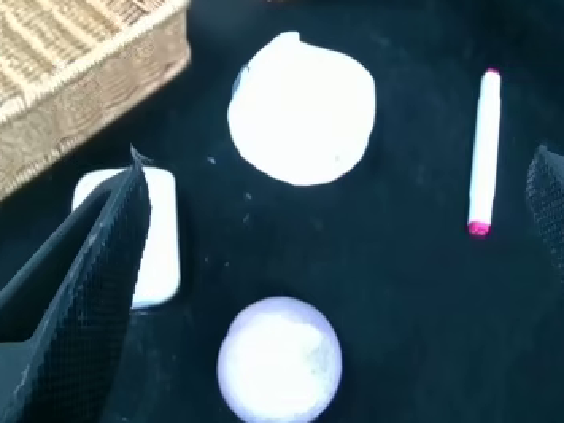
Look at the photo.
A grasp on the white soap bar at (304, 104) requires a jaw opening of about 10.0 centimeters.
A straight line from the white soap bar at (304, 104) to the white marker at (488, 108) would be 15.8 centimeters long.
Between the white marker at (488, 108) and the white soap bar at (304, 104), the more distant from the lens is the white marker.
